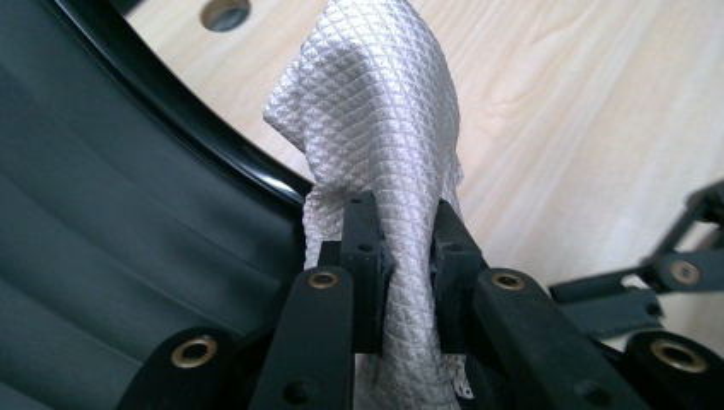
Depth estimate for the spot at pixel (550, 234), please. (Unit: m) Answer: 0.250 m
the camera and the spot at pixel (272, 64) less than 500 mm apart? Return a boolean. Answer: true
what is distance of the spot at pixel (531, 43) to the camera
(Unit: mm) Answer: 306 mm
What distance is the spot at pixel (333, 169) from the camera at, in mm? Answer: 128 mm
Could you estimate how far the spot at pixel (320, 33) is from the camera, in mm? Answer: 104 mm
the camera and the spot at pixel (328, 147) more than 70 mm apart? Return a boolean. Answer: true
